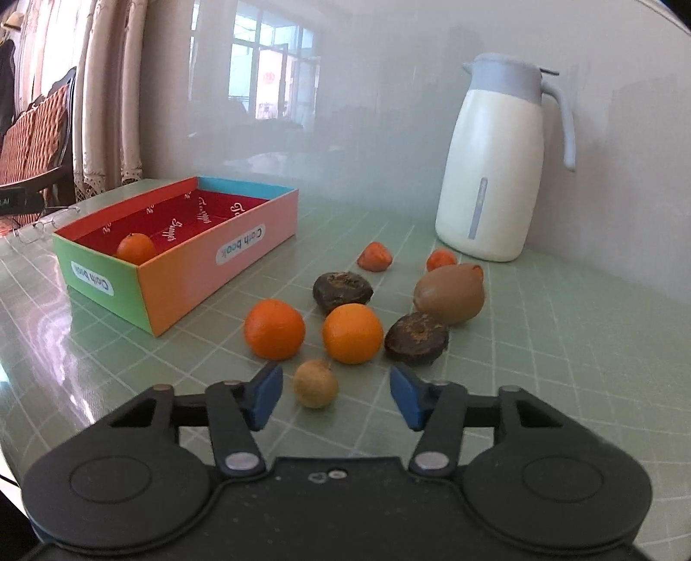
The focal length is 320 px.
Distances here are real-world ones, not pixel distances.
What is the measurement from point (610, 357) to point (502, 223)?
0.651ft

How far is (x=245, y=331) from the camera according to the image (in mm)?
195

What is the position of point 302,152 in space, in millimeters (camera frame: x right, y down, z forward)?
(-65, -252, 531)

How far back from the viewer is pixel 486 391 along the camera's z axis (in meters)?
0.19

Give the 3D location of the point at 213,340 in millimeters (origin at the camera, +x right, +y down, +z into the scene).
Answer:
(-88, 32, 211)

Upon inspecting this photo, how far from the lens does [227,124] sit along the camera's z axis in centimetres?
55.9

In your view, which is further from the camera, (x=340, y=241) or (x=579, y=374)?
(x=340, y=241)

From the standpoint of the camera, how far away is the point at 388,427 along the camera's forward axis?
16.3 cm

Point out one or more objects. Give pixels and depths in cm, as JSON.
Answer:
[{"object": "colourful open box", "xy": [242, 232], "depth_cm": 27.4}, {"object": "small tan longan", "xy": [315, 384], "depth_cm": 16.4}, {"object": "white thermos jug", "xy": [497, 172], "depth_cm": 31.8}, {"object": "brown kiwi", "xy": [449, 295], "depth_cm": 23.1}]

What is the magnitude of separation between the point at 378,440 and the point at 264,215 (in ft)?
0.76

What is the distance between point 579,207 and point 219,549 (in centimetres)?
55.2

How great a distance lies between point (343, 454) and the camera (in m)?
0.15

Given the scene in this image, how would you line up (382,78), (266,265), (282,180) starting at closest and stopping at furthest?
1. (266,265)
2. (382,78)
3. (282,180)

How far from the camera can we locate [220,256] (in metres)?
0.25

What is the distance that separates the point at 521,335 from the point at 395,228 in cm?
24.4

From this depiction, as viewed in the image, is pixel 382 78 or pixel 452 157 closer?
pixel 452 157

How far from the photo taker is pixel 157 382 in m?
0.17

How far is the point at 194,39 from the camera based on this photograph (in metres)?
0.49
